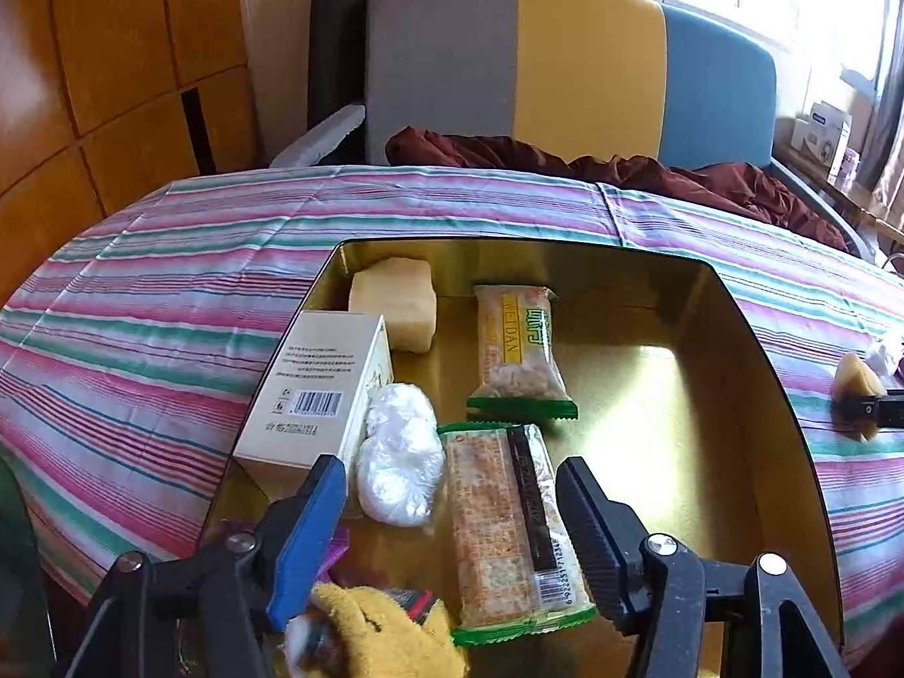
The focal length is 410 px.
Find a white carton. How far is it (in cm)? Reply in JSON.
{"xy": [320, 395], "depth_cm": 17.7}
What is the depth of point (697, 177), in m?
0.581
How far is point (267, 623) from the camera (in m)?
0.058
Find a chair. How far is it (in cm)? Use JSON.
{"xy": [558, 71], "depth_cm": 76.8}
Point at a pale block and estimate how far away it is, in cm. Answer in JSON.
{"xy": [396, 302], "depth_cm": 24.8}
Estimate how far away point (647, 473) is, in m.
0.200
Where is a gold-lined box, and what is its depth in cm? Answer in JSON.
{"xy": [750, 355], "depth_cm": 19.9}
